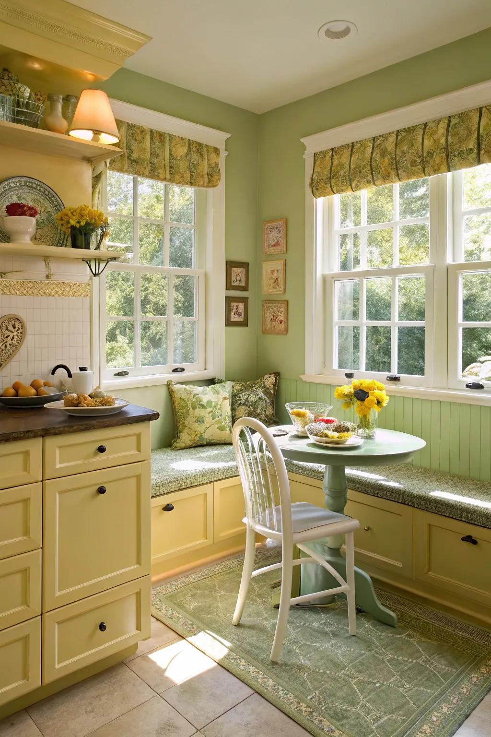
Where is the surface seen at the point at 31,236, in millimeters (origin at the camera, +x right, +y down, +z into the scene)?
(-981, -605, 2488)

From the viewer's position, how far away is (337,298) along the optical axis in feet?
12.1

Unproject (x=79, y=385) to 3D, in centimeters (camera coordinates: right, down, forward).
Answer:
(-74, 7, 243)

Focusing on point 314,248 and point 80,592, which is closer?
point 80,592

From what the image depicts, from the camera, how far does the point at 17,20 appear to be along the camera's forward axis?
233 cm

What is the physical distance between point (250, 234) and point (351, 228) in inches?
32.7

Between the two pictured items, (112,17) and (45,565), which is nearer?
(45,565)

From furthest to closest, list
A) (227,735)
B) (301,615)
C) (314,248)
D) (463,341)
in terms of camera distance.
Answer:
1. (314,248)
2. (463,341)
3. (301,615)
4. (227,735)

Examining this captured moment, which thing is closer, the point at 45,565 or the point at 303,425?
the point at 45,565

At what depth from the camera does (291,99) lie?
3756 mm

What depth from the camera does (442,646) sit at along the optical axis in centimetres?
230

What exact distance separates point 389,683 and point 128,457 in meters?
1.32

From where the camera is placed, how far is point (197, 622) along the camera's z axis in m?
2.49

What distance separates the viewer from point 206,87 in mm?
3570

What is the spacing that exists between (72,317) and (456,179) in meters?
2.22

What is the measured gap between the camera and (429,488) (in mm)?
2701

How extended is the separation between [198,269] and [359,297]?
1121 millimetres

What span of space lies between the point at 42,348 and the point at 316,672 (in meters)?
1.90

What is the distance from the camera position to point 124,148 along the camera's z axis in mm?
3213

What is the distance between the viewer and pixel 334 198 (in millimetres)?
3658

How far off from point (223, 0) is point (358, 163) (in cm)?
121

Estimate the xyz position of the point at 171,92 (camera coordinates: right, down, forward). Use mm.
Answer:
(-477, -1777, 3498)

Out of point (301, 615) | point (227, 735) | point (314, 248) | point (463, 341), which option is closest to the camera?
point (227, 735)
